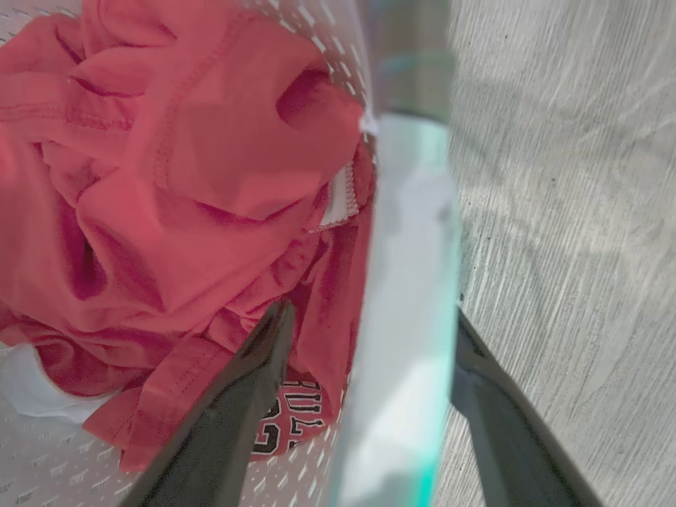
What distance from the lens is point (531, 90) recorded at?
172mm

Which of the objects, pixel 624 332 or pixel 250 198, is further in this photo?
pixel 624 332

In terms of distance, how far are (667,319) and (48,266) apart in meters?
0.302

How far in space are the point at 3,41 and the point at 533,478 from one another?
26.8cm

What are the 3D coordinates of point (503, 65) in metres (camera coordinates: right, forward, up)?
(0.086, 0.173, 0.098)

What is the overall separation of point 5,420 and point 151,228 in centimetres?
13.2

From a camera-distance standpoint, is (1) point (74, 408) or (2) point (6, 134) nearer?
(2) point (6, 134)

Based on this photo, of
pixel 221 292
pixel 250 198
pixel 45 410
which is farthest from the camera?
pixel 45 410

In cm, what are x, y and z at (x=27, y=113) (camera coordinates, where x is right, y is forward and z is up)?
(-11.5, 13.0, 5.2)

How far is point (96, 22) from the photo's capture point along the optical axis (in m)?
0.126

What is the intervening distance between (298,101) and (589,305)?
18.5 centimetres

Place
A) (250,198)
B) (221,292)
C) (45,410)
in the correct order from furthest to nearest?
(45,410)
(221,292)
(250,198)

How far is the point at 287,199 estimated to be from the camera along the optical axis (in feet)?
0.402

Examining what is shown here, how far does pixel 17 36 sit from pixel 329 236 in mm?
157

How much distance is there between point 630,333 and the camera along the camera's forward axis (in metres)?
0.181

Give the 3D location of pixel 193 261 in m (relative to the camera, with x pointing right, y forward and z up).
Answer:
(-0.055, 0.135, -0.003)

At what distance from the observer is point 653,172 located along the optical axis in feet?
0.543

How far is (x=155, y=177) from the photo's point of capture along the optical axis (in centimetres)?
11.7

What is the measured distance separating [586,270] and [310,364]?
156mm

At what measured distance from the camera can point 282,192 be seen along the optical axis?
0.121 meters

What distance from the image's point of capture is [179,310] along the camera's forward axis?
0.493ft

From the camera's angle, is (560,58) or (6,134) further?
(560,58)

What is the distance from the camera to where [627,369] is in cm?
18.5
